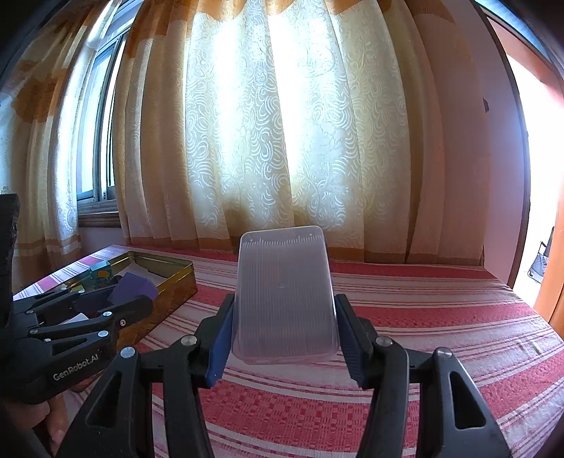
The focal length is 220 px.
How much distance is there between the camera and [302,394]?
165 millimetres

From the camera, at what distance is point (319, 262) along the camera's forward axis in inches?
4.55

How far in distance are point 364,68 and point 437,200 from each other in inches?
13.27

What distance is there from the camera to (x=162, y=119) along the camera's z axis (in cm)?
41.6

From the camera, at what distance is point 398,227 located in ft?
1.40

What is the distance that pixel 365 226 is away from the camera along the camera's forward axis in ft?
1.48

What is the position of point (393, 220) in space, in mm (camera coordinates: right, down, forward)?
(235, -48, 425)

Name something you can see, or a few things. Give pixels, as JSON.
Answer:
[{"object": "clear ribbed plastic case", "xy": [284, 296]}]

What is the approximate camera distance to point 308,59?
1.106ft

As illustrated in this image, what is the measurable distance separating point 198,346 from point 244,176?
1.461 feet

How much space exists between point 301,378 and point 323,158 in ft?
1.26

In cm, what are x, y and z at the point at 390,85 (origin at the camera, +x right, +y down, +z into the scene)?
(22.1, -33.0, 32.3)

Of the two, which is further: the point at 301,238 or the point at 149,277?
the point at 149,277

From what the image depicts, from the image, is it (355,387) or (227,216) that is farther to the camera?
(227,216)

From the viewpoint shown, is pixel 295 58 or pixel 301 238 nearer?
pixel 301 238

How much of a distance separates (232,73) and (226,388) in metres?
0.59

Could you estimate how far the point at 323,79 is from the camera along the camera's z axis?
341mm

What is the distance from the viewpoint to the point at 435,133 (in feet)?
1.07
